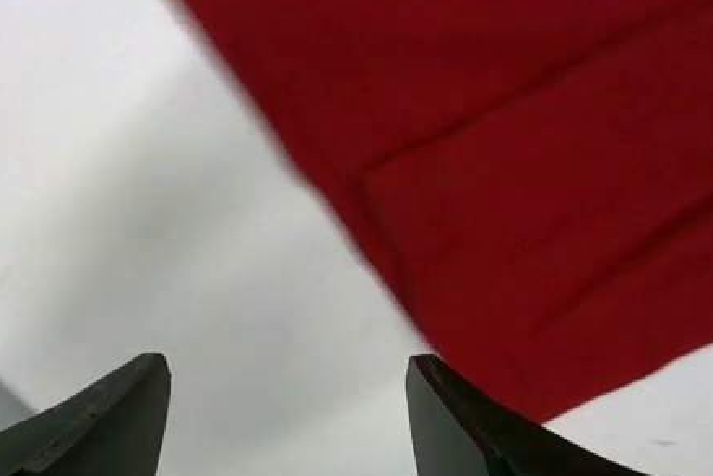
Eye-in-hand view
- In this wrist-cam shot, is the red cloth @ 567,145 on the left or the right side of the fingers?
- right
- Teleop check — nudging the hand 4.5 centimetres forward, would it still be short of the red cloth @ 567,145? (yes/no)
- yes
